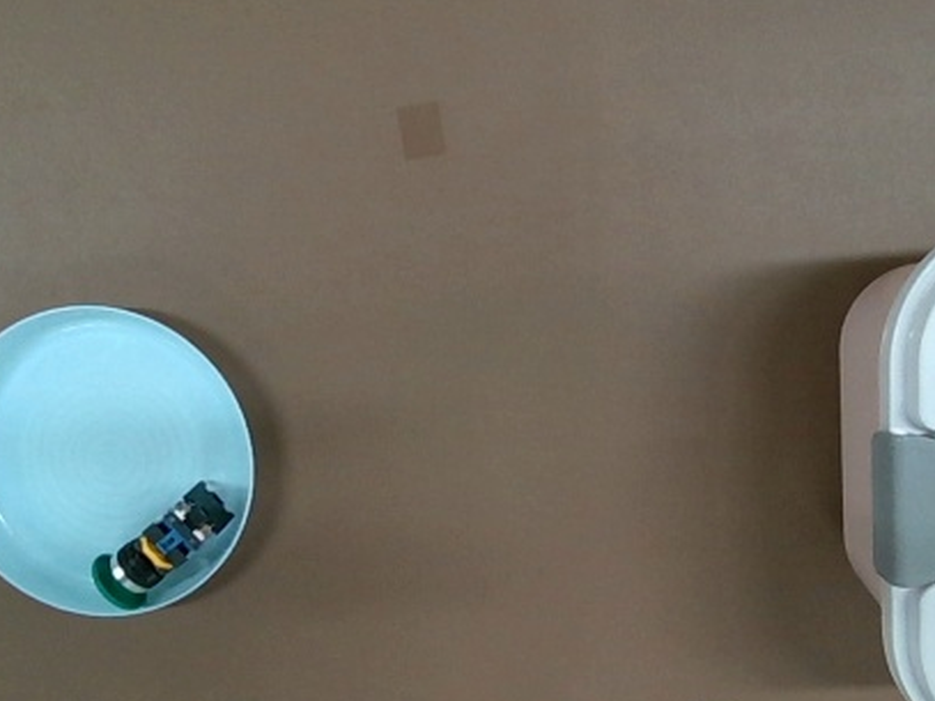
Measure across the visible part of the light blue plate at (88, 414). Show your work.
Actual span ≈ 18.4 cm
Edges: (97, 306), (97, 614)
Span in the image = 614 − 306 = 308 px
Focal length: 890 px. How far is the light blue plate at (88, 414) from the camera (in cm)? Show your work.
Distance = focal length × actual span ÷ span in the image = 890 × 18.4 ÷ 308 = 53.2 cm
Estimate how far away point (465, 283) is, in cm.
51.3
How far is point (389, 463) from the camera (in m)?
0.530
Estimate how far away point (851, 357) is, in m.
0.455
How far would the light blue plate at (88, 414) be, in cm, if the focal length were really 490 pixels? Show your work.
Distance = focal length × actual span ÷ span in the image = 490 × 18.4 ÷ 308 = 29.3 cm
